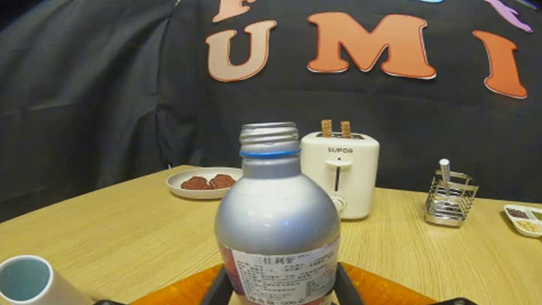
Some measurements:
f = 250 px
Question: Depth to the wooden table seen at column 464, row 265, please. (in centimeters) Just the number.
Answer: 21.9

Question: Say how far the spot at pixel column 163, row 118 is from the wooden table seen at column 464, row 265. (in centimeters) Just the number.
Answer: 105.8

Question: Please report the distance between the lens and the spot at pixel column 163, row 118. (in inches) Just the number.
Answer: 36.8

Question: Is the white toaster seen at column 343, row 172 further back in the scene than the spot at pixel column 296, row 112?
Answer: No

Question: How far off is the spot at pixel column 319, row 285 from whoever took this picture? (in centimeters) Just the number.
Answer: 10.4

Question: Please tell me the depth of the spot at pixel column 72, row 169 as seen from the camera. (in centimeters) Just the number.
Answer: 64.4

